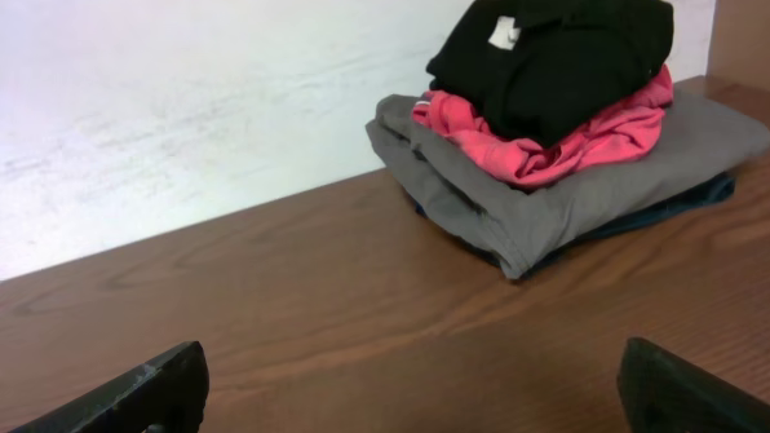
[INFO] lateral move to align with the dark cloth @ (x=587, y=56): Right by 0.136 m
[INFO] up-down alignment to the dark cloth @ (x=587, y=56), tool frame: Up by 0.054 m
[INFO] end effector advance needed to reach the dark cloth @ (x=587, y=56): 0.277 m
